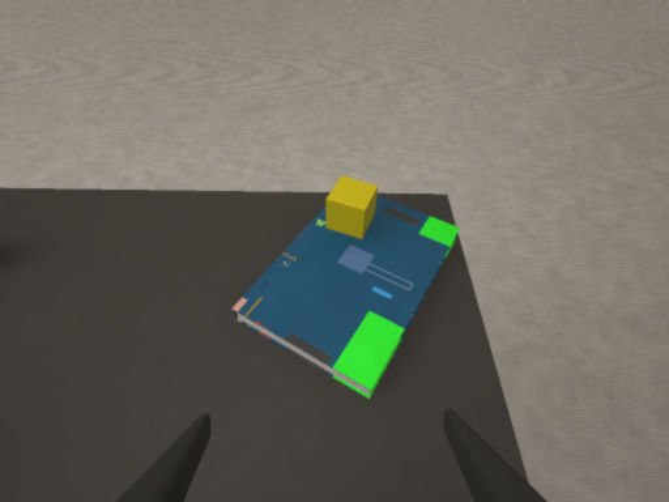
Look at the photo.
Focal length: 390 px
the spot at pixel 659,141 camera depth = 77.9in
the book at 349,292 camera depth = 12.8in
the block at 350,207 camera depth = 13.4in
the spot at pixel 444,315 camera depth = 13.0in
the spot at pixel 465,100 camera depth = 87.9in
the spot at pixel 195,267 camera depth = 14.2in
